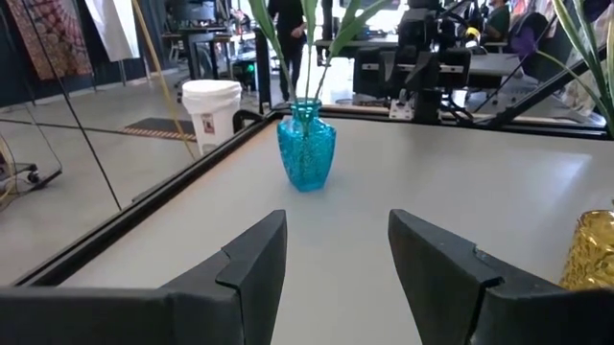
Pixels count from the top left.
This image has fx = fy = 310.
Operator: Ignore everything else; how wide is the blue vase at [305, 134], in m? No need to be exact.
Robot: Around 0.08 m across.
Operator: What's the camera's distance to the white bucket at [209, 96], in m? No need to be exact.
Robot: It's about 2.35 m away.
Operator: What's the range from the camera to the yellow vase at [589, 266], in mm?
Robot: Roughly 260 mm.
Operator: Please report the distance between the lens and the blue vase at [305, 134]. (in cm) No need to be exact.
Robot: Around 43 cm.
